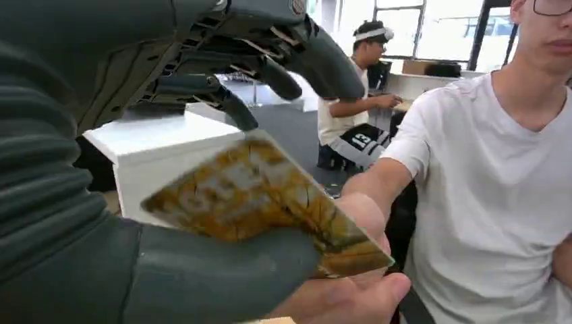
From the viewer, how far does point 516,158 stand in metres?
0.545

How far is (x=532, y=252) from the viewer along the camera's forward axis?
573mm

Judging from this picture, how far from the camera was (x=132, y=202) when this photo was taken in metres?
0.377

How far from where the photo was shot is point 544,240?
0.562m
